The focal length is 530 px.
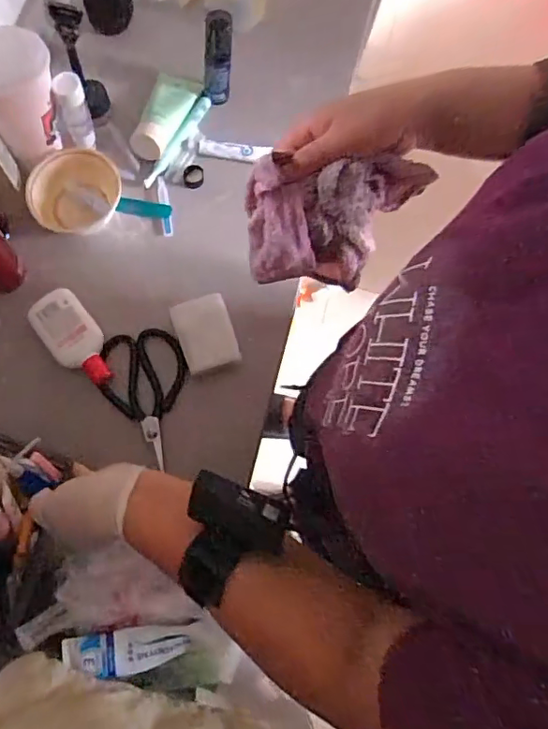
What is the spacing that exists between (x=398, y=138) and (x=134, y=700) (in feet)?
1.660

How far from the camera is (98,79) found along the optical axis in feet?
2.161

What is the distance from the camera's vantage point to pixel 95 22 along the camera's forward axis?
27.09 inches

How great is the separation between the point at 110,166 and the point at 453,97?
392 millimetres

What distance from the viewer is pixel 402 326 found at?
334 millimetres

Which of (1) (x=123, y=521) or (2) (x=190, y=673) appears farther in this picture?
(2) (x=190, y=673)

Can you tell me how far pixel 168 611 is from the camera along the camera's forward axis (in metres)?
0.490

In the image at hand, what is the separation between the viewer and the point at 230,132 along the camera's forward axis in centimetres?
79.0

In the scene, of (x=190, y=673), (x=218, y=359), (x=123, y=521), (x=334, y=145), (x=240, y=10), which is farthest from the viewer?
(x=240, y=10)

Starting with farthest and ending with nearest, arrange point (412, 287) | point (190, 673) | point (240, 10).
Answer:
point (240, 10)
point (190, 673)
point (412, 287)

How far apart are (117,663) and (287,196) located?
43.7cm

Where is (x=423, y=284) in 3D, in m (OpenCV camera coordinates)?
(0.084, -0.048, 0.327)

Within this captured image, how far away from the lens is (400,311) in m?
0.337

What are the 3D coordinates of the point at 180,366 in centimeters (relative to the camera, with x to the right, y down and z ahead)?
(-11.6, 0.0, 61.9)

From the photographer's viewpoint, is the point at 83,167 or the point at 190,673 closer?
the point at 190,673

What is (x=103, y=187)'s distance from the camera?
638 mm

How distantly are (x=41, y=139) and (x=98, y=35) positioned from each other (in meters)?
0.223

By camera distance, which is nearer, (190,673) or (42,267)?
(190,673)

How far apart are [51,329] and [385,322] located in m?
0.404

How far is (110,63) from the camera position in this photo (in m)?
0.668

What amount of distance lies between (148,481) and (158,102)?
19.50 inches

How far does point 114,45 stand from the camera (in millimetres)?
688

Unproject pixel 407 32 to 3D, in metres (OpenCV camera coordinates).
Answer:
(0.480, -1.263, 2.044)
